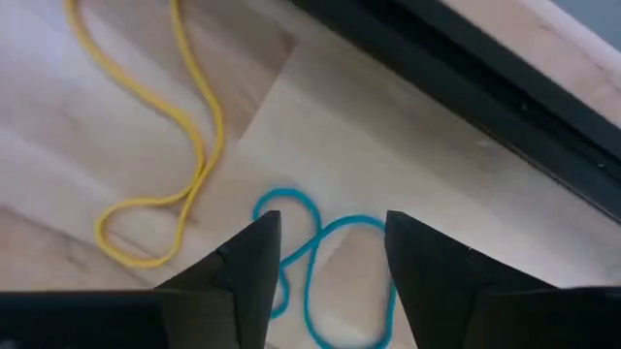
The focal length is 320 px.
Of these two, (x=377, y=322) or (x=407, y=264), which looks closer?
(x=407, y=264)

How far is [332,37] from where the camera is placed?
106 mm

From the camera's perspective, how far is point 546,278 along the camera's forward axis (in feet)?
0.412

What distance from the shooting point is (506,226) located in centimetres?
12.1

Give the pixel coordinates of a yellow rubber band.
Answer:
[199,153]

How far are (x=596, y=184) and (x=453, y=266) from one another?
0.219 feet

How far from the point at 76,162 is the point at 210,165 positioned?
56 millimetres

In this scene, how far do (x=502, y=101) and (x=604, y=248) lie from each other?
0.263 ft

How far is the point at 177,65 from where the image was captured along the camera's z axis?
0.112 metres

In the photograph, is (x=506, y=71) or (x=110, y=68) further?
(x=110, y=68)

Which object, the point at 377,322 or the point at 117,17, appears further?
the point at 377,322

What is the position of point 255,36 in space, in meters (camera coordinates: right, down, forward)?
(-0.018, -0.047, 0.107)

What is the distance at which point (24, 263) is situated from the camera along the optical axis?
143 mm

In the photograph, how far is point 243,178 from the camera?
123 millimetres

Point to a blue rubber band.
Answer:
(320,257)

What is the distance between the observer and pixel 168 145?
121mm

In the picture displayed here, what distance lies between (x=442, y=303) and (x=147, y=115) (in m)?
0.115

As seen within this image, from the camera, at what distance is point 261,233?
8.6 cm

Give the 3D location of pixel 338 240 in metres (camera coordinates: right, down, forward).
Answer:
(0.012, 0.027, 0.128)
